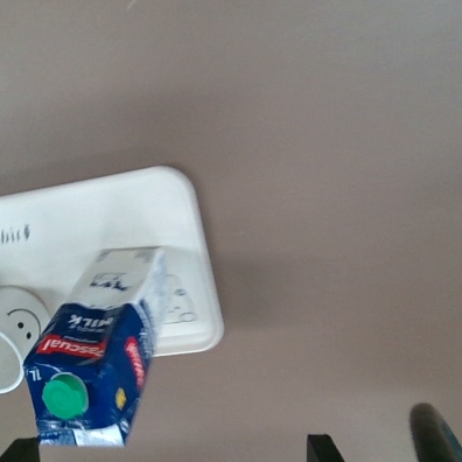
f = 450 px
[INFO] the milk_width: 9 centimeters.
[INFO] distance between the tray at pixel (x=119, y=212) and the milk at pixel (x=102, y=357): 20 centimeters.
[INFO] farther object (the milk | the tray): The tray.
